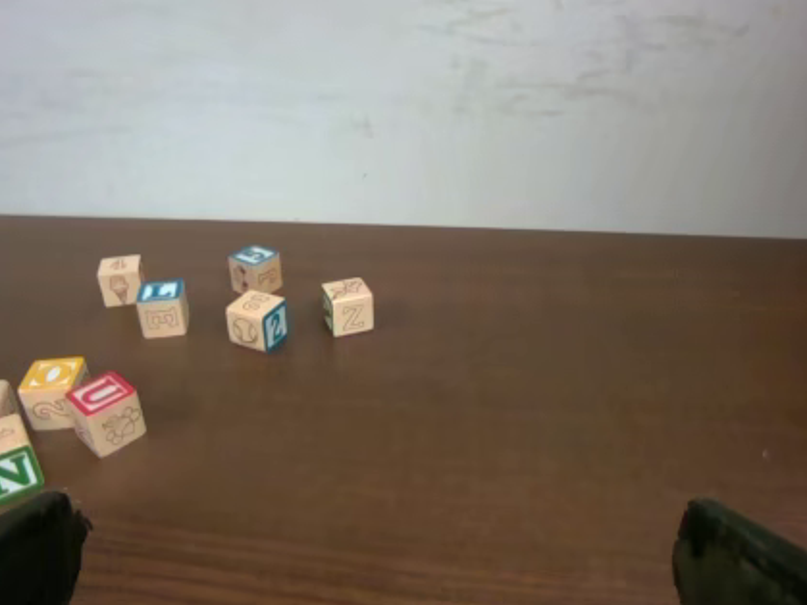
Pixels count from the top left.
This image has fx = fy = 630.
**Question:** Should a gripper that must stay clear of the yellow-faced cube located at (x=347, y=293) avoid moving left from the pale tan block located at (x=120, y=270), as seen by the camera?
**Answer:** no

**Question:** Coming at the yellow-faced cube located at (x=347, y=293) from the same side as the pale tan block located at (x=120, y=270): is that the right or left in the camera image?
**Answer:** left

